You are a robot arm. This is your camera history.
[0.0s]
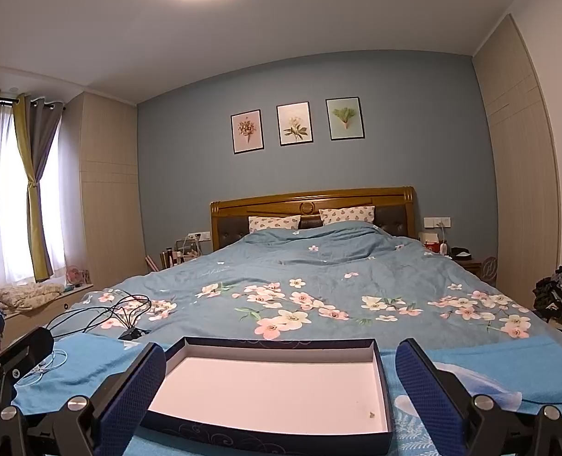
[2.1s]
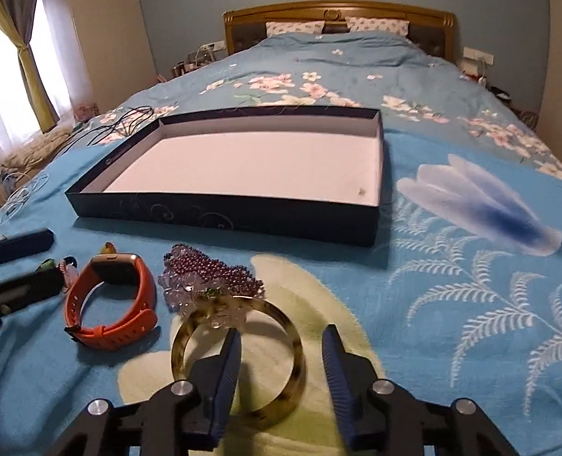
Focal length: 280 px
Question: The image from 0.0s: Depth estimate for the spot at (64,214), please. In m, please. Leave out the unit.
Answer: 2.18

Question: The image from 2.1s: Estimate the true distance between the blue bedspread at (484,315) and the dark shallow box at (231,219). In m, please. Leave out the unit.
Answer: 0.17

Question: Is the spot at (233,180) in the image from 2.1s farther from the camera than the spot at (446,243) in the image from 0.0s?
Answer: No.

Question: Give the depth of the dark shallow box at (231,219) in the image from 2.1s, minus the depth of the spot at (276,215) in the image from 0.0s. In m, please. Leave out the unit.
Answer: -2.22

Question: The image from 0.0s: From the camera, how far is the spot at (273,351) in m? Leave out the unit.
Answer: 0.38

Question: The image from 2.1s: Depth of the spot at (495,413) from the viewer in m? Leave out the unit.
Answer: 0.08

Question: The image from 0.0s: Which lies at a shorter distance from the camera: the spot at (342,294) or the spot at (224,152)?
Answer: spot at (342,294)

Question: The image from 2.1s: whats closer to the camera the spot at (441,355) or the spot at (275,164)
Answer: spot at (441,355)

